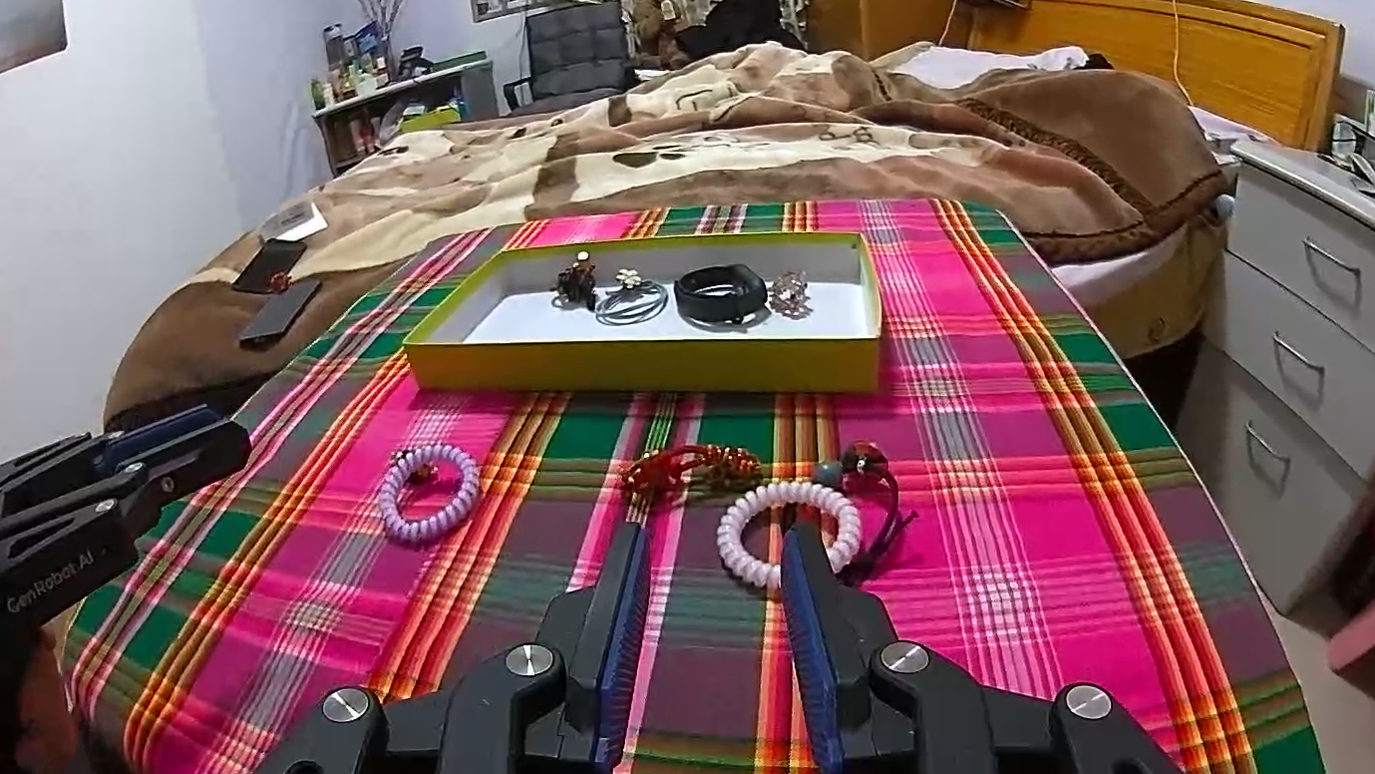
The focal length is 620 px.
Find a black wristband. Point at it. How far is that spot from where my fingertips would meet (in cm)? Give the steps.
Where the fingertips would meet: pixel (716, 557), depth ≈ 12.9 cm
Black wristband: pixel (701, 297), depth ≈ 37.8 cm
Forward = object depth - fingertip depth = 37.8 - 12.9 = 24.9 cm
Right of the fingertips ≈ -0.7 cm
Down from the fingertips ≈ -9.2 cm
Distance = √(forward² + right² + down²) = √(24.9² + (-0.7)² + (-9.2)²) = 26.6 cm
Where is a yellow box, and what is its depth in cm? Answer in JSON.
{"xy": [479, 346], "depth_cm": 33.1}
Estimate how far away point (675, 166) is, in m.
0.912
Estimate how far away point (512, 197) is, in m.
0.913
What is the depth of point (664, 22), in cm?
228.3
